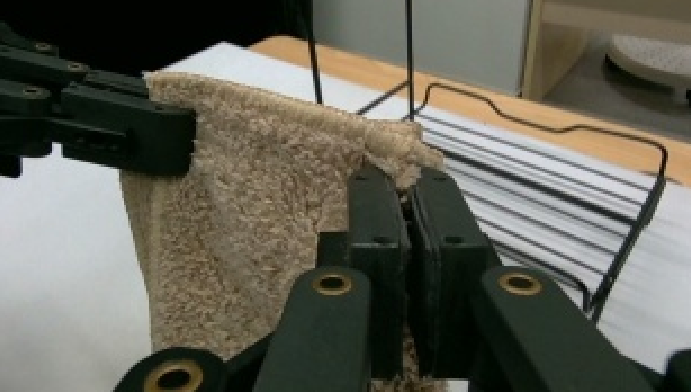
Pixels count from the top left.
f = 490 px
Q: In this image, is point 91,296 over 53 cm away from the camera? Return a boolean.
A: false
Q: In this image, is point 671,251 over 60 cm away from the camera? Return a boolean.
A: false
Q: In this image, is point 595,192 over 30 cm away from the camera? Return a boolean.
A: true
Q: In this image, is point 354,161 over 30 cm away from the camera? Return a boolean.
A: false
